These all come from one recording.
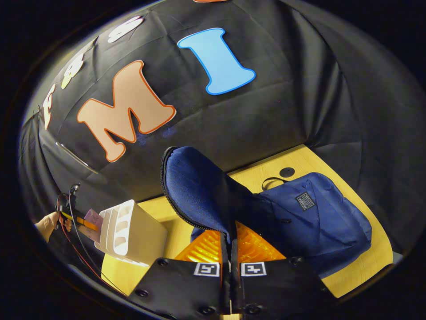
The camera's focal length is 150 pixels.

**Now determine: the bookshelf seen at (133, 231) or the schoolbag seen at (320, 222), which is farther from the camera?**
The bookshelf.

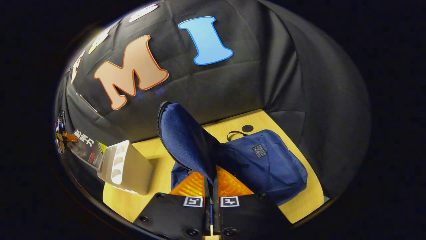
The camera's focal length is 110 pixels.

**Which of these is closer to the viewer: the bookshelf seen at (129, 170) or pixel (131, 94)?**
The bookshelf seen at (129, 170).

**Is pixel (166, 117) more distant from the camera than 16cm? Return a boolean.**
False

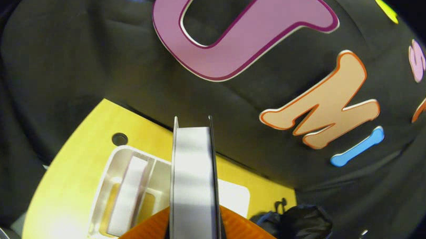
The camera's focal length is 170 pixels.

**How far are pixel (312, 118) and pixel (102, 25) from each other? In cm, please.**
59.2cm.

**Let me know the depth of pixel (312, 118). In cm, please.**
41.1cm.

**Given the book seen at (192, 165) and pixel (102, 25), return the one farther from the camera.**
Pixel (102, 25).

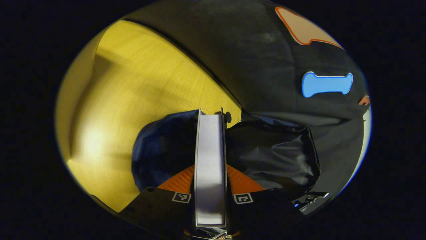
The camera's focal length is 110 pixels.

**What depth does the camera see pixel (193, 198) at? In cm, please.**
6.7cm.

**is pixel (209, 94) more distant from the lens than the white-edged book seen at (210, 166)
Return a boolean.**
True

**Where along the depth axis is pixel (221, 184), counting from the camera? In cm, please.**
9.4cm.

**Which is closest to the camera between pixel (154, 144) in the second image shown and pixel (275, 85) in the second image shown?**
Pixel (275, 85) in the second image shown.

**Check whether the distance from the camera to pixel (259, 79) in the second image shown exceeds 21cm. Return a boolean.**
True

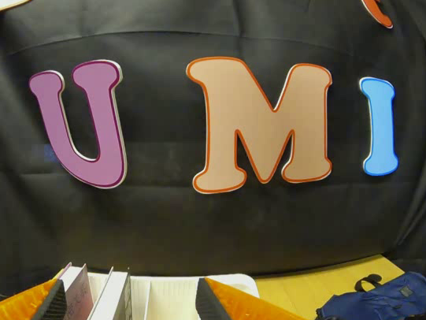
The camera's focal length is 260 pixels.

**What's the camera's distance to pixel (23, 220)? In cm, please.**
50.9cm.

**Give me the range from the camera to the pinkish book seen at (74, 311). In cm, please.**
26.0cm.

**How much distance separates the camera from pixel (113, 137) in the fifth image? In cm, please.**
49.8cm.

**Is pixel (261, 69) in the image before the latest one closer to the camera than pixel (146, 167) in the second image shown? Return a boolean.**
True

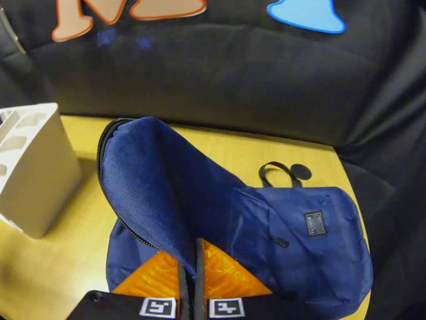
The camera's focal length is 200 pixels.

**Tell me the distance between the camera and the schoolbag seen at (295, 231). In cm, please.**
28.3cm.

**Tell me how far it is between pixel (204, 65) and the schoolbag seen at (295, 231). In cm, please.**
38.0cm.

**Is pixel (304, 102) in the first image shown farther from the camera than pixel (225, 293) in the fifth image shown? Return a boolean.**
True

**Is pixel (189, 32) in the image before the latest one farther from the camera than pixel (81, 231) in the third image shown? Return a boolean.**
True

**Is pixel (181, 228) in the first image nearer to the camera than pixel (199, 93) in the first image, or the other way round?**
Pixel (199, 93) in the first image.

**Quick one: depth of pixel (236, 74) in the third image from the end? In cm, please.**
33.5cm.

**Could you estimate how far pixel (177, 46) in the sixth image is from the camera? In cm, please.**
32.5cm.

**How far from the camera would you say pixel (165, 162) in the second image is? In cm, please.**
44.1cm.

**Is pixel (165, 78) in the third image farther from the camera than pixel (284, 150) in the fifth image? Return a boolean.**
False

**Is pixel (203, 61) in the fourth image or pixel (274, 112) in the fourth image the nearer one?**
Pixel (203, 61) in the fourth image.

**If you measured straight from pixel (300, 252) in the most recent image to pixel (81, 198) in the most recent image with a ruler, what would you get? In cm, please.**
42.4cm.

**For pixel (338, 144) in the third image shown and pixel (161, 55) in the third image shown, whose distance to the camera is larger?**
Pixel (338, 144) in the third image shown.

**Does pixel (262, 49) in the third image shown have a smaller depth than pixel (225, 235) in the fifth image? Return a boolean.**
True

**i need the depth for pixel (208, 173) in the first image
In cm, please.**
14.5cm.

